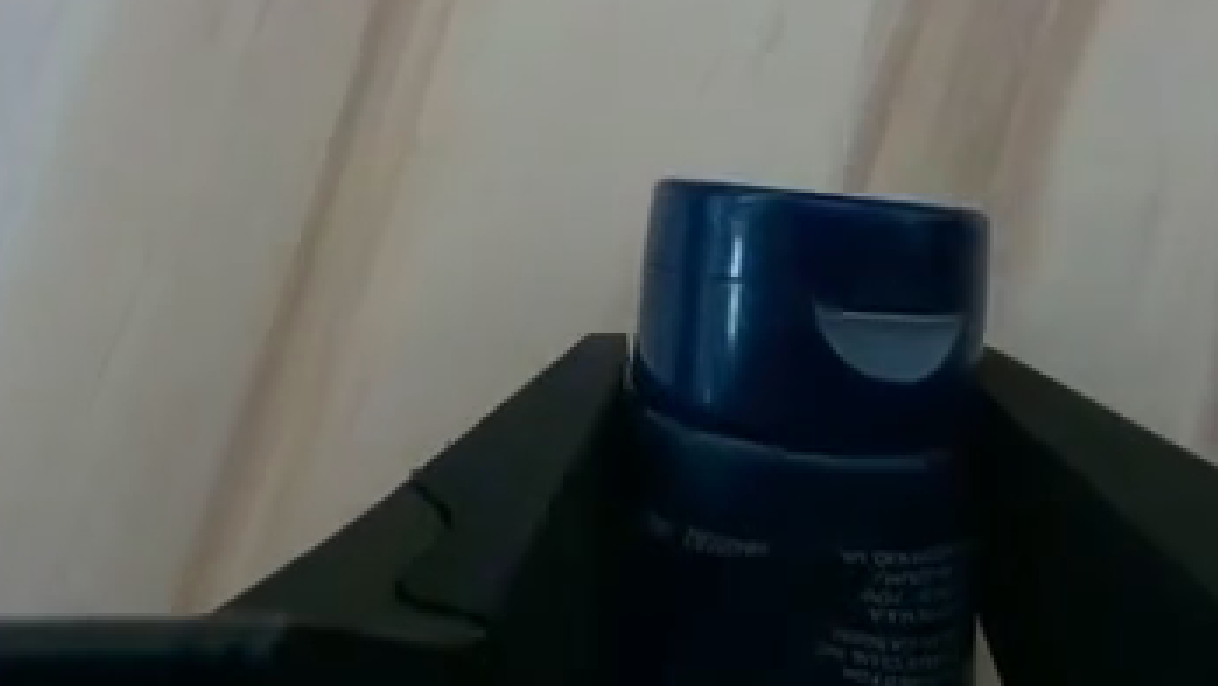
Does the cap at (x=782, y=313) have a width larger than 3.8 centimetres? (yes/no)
no
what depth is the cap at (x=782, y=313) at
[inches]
3.3 inches.
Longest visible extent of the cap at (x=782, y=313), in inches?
Maybe 1.1 inches.
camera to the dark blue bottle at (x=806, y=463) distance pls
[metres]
The dark blue bottle at (x=806, y=463) sits about 0.082 metres away.
